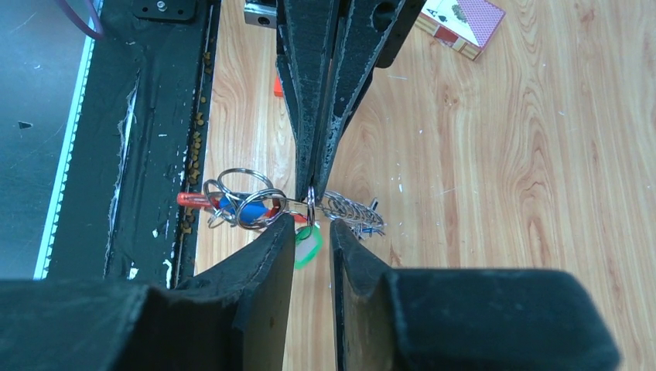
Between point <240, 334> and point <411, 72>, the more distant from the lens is point <411, 72>.
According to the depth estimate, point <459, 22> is thirty-eight centimetres from the camera.
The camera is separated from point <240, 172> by thirty-five centimetres.
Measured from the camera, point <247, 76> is thirty-eight centimetres away.
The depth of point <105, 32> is thirty-seven centimetres.
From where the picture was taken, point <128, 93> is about thirty-six centimetres away.
